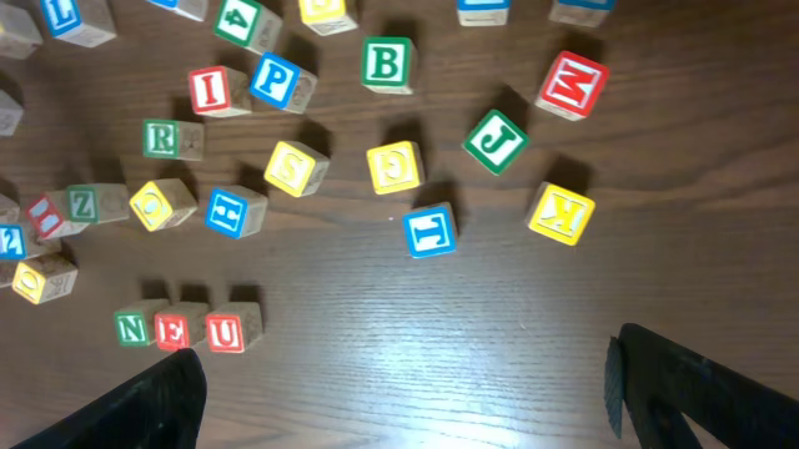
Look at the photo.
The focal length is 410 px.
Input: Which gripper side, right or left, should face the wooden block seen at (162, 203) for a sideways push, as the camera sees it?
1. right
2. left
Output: 2
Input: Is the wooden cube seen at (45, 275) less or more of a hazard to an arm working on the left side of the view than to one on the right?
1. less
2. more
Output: 2
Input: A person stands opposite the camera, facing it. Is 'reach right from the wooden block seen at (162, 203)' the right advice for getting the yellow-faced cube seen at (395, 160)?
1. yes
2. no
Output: 2
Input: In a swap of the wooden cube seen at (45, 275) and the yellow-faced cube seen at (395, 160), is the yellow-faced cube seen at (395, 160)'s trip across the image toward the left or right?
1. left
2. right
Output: 1
